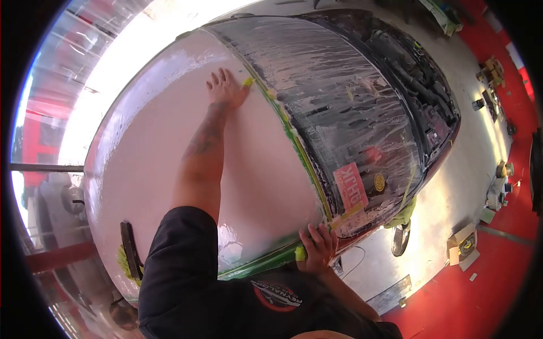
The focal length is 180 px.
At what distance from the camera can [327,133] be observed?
1.582 feet

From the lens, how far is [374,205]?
0.507 meters

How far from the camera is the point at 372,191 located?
0.507 m

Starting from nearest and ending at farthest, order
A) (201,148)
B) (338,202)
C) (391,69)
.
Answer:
(201,148) → (338,202) → (391,69)

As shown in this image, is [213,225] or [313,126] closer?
[213,225]

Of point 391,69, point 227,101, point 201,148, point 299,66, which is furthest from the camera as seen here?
point 391,69

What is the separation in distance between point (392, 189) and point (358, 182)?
0.701 feet

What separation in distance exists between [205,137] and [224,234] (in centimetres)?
24.4

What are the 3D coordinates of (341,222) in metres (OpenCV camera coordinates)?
(0.180, 0.138, 0.447)

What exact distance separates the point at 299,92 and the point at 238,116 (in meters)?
0.200

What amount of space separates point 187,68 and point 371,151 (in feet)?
2.304

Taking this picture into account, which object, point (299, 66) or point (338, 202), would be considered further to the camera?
point (299, 66)

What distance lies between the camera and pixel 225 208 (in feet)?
1.377

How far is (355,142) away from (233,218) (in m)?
0.431

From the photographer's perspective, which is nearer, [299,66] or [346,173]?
[346,173]

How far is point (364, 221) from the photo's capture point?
0.483 m

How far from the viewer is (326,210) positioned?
42.7 centimetres

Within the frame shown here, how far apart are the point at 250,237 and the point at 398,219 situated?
64.6 centimetres

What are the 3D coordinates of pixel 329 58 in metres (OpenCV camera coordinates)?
(0.239, -0.521, 0.639)

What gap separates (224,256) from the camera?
407 mm

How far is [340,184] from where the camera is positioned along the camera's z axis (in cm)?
46.2

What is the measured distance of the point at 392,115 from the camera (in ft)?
2.195

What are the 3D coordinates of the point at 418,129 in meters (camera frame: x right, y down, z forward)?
(0.887, -0.270, 0.790)
